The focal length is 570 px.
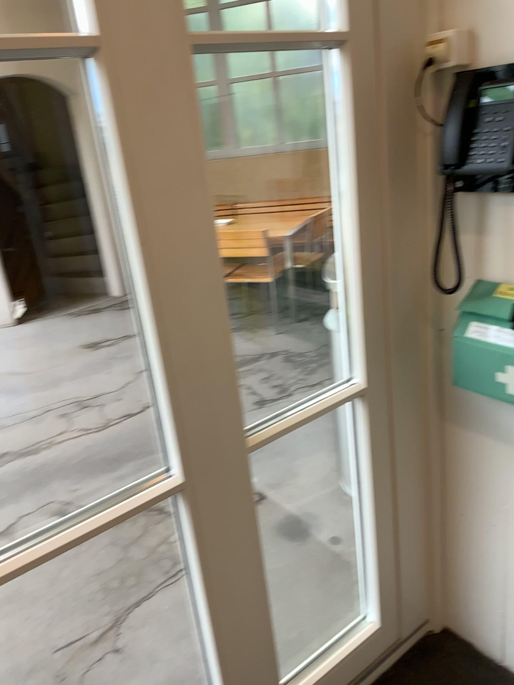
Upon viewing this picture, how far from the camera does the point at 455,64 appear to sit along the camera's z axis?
1.20 meters

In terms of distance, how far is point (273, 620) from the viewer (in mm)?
1902

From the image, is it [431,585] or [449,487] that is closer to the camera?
[449,487]

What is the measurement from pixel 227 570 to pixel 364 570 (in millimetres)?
610

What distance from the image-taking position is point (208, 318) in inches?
42.2

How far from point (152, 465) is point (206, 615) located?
1.73m

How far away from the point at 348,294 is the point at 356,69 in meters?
0.48

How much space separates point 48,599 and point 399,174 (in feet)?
6.30

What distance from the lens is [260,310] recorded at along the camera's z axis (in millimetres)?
2133

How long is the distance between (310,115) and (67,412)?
2.61 metres

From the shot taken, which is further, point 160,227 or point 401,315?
point 401,315

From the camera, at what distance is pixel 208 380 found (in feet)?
3.64

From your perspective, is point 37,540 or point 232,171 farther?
point 232,171

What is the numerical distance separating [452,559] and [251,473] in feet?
3.33

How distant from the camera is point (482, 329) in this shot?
1275mm

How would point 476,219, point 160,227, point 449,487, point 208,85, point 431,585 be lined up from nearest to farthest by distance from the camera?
point 160,227
point 476,219
point 449,487
point 431,585
point 208,85

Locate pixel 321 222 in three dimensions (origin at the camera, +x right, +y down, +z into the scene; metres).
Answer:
(0.19, -0.33, 1.66)

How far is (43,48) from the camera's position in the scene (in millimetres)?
813

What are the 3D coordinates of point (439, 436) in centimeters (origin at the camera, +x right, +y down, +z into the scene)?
(51, 28, 160)

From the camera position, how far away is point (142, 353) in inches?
120

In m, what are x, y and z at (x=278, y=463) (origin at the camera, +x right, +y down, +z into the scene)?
(0.09, 0.53, 2.37)

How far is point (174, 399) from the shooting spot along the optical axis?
1060mm

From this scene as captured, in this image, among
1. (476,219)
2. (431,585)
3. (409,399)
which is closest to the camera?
(476,219)
